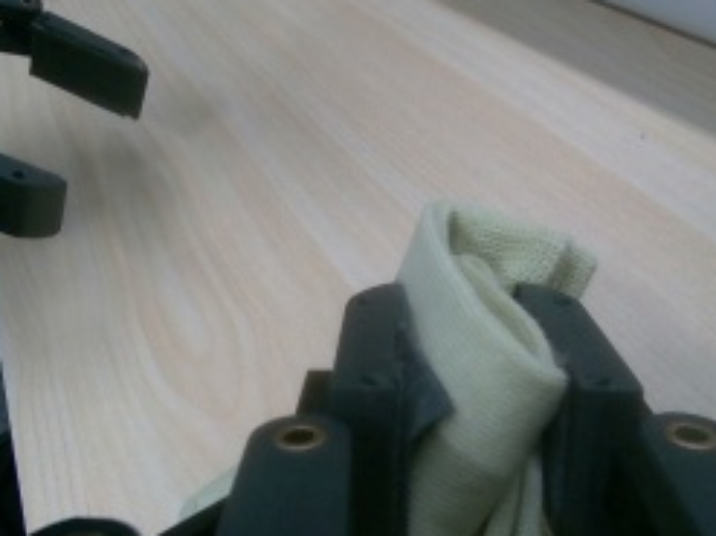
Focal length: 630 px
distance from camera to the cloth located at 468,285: 9 centimeters.
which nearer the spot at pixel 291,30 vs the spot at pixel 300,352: The spot at pixel 300,352.
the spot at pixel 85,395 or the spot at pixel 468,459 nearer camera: The spot at pixel 468,459.
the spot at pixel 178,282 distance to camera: 22 centimeters.
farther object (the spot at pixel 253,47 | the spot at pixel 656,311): The spot at pixel 253,47.
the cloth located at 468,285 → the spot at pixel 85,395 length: 15 centimeters.
